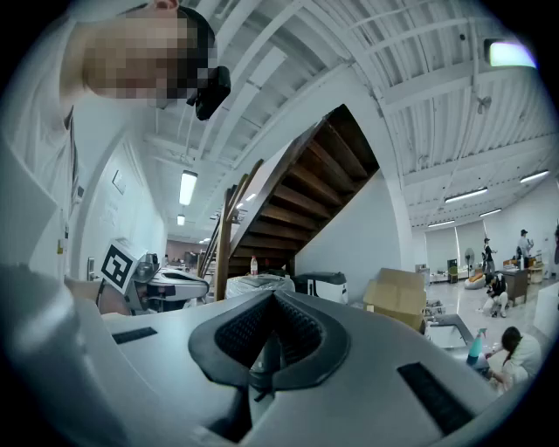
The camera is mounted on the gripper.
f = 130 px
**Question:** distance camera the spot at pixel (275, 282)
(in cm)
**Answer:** About 112.8 centimetres.

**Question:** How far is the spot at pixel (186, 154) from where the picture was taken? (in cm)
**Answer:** Maybe 110.7 centimetres.

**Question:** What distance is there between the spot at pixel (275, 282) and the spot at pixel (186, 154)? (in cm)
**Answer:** 156.3 centimetres

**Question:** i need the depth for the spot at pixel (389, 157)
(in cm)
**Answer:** The spot at pixel (389, 157) sits about 117.0 centimetres away.

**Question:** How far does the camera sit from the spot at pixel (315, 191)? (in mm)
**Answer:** About 1523 millimetres from the camera.

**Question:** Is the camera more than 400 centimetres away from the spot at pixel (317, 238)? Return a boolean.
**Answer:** False

